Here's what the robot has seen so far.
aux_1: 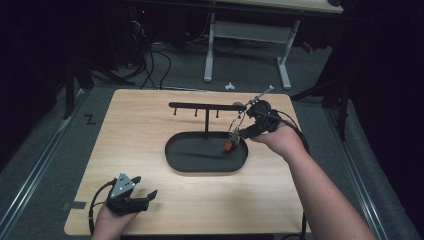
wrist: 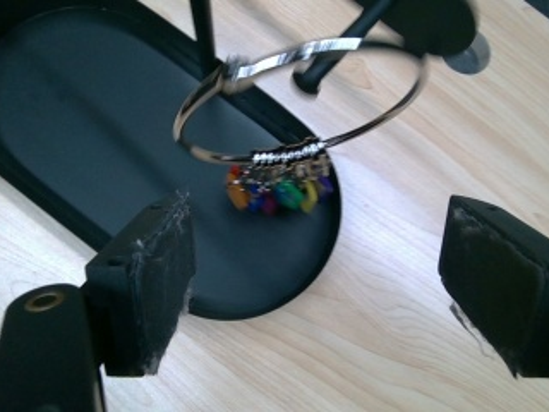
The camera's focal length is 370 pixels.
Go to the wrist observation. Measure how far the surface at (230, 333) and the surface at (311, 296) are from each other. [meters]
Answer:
0.064 m.
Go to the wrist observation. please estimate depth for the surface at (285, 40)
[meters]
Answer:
0.313 m.
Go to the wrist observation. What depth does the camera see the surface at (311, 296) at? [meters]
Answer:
0.274 m.
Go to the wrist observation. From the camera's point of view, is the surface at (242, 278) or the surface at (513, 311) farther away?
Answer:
The surface at (242, 278).
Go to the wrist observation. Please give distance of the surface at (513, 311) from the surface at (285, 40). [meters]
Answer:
0.292 m.
